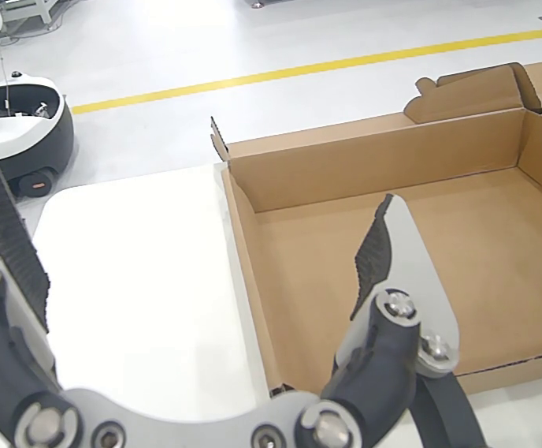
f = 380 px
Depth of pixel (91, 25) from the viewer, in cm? 265.4 cm.
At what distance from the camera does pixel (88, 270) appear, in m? 0.371 m.
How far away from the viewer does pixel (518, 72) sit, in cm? 43.4 cm.
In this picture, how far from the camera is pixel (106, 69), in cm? 215.3 cm.
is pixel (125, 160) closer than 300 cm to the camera Yes.
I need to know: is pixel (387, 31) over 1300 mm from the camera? Yes.
